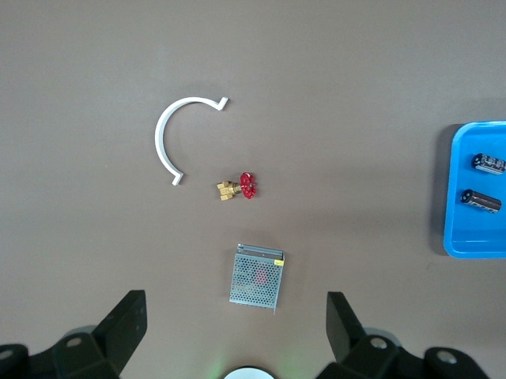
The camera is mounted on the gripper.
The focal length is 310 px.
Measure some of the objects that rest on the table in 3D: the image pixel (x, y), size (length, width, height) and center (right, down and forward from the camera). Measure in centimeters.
- white curved plastic part: [164, 117], [19.5, 9.6, 2.4], [-13.7, -11.6, 60.1] cm
- brass valve: [228, 189], [7.3, 4.9, 4.8], [-3.1, -0.5, 60.3] cm
- metal power supply: [257, 270], [12.1, 9.9, 3.6], [0.8, 18.1, 64.2] cm

